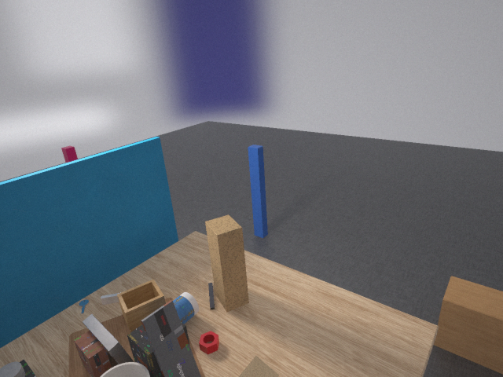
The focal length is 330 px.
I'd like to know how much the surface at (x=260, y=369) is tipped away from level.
18 degrees.
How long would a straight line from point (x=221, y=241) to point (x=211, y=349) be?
0.22 metres.
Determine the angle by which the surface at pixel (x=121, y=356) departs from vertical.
0 degrees.
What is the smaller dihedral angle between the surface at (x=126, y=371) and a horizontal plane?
82 degrees.
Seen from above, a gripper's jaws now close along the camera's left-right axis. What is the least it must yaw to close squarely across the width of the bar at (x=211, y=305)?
8 degrees.
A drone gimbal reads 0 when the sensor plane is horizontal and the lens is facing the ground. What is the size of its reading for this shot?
67 degrees.
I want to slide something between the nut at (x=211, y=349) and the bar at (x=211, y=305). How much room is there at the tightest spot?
0.09 metres.
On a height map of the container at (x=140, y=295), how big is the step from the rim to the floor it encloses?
0.05 metres.
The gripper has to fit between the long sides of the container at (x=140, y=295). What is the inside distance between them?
0.06 metres.
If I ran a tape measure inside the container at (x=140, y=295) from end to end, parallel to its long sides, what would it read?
0.07 metres.
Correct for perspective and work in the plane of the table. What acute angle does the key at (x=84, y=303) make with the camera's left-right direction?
80 degrees.
